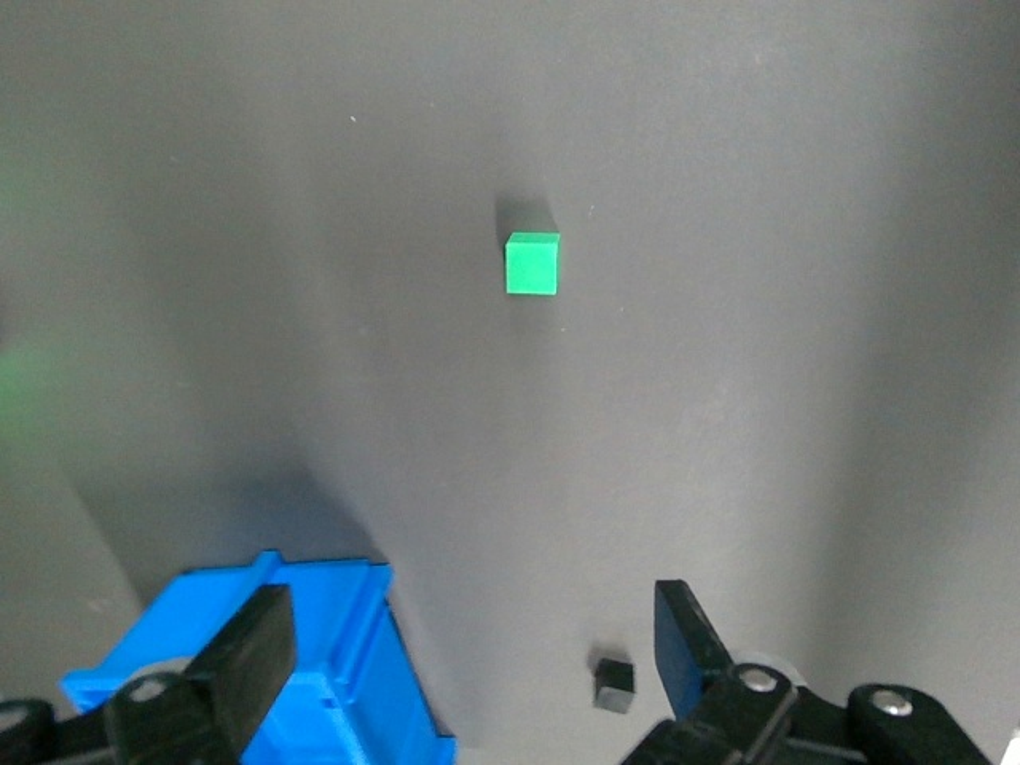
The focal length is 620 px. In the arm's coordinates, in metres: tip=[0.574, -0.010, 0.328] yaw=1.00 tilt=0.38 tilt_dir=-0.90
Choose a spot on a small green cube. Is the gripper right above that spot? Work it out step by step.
Small green cube: at (533, 251)
Spot straight below the gripper: (553, 285)
Error right in the image ≈ -0.014 m
Error up in the image ≈ 0.025 m
Image right, in the arm's axes = (cos(yaw), sin(yaw)) = (cos(1.00), sin(1.00)) = (0.540, 0.841)
Image up, in the arm's axes = (-sin(yaw), cos(yaw)) = (-0.841, 0.540)
Move = error right × image right + error up × image up = -0.014 × (0.540, 0.841) + 0.025 × (-0.841, 0.540) = (-0.029, 0.002) m
New position = tip + move = (0.574, -0.010) + (-0.029, 0.002) = (0.545, -0.008) m
Length of the move = √((-0.029)² + 0.002²) = 0.029 m
Lined up (within 0.02 m)? 0.029 ≥ 0.02, so no
